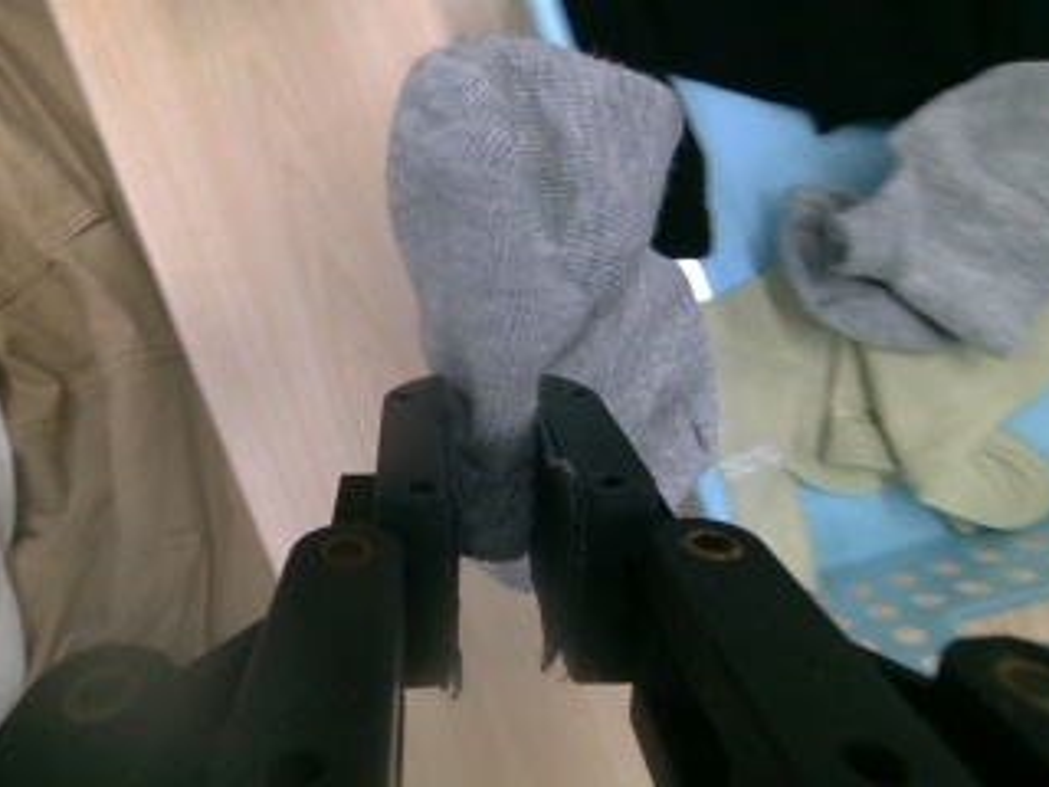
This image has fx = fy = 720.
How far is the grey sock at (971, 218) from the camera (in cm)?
24.4
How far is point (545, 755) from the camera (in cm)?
30.7
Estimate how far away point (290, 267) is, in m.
0.293
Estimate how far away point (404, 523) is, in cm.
7.6
